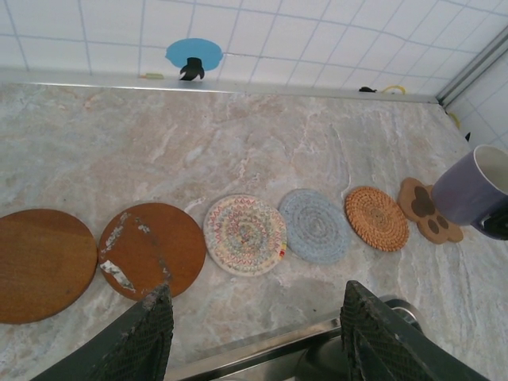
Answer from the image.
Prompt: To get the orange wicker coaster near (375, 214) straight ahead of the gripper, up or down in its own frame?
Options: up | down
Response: down

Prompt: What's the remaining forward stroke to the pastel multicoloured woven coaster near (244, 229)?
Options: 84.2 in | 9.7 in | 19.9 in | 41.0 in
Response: 9.7 in

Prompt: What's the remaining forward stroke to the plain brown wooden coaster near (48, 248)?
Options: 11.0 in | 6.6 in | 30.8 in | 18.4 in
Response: 6.6 in

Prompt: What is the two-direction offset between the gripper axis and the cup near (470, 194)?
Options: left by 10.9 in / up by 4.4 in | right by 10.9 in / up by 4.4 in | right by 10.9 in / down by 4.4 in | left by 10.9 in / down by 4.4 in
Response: right by 10.9 in / down by 4.4 in

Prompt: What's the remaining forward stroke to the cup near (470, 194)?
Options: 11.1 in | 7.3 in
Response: 11.1 in

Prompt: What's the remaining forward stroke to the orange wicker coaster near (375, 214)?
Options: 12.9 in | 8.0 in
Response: 12.9 in

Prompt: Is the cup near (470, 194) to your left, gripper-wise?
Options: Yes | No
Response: No

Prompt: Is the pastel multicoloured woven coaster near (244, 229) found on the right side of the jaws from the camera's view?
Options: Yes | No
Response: No

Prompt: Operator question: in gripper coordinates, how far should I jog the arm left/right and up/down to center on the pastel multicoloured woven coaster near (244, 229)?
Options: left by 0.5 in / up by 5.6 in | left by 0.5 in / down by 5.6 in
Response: left by 0.5 in / down by 5.6 in

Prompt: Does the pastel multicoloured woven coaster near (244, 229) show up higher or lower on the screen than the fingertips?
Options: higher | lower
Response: higher

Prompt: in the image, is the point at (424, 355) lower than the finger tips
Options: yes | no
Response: yes

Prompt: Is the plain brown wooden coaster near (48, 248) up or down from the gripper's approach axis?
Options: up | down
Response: down

